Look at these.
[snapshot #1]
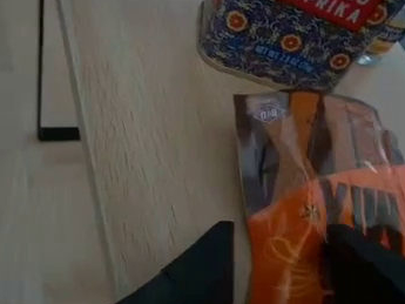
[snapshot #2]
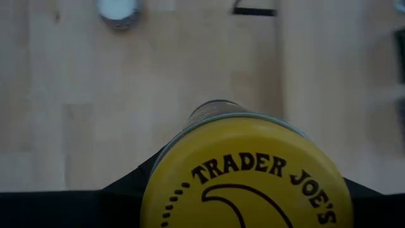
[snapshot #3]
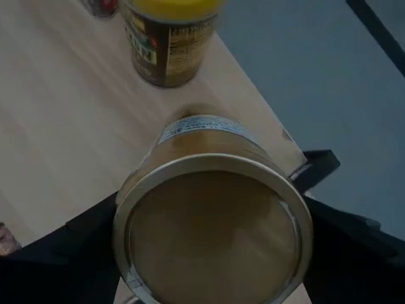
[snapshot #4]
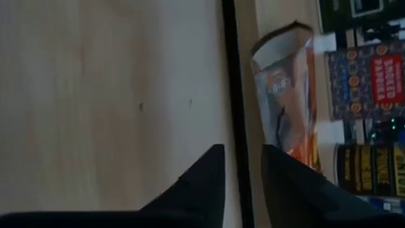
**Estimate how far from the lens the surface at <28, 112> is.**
From where the picture was taken, the surface at <28, 112> is about 18.2cm away.

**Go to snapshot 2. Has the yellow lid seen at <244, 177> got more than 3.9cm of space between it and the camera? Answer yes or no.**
Yes.

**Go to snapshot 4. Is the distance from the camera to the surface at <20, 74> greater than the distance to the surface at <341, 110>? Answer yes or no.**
No.

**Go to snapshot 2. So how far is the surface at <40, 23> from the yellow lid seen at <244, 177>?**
The surface at <40, 23> and the yellow lid seen at <244, 177> are 39.3cm apart.

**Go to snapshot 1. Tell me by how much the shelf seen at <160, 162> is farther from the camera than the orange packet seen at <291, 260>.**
From the camera, the shelf seen at <160, 162> is more distant than the orange packet seen at <291, 260> by 2.2cm.

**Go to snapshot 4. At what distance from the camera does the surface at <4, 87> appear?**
Along the camera's viewing axis, the surface at <4, 87> is 17.2cm out.

